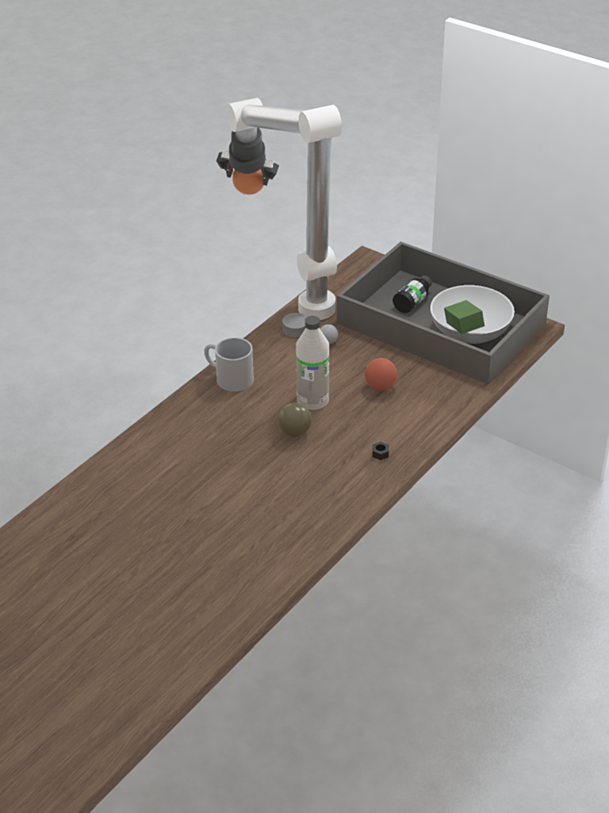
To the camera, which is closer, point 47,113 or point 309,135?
point 309,135

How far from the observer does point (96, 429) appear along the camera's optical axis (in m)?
3.898

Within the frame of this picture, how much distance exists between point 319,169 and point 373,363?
0.409 m

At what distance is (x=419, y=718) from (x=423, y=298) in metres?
0.944

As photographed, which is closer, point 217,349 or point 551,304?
point 217,349

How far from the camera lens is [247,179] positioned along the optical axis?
327.2 centimetres

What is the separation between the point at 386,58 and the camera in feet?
18.652

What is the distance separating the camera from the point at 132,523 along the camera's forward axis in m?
2.574

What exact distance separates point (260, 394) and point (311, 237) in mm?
359

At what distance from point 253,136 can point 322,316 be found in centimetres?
44.7

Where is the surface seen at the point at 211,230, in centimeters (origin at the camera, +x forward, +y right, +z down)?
(468.9, -31.6, -59.5)

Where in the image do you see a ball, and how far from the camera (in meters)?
(295, 419), 2.714 meters

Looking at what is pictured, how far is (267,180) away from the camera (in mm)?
3270

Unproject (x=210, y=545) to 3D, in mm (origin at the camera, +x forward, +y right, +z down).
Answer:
(2529, -172, 253)

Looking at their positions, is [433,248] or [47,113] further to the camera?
[47,113]

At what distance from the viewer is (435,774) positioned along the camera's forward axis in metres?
3.000

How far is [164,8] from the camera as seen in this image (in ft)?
19.969

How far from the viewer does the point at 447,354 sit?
2.903 metres
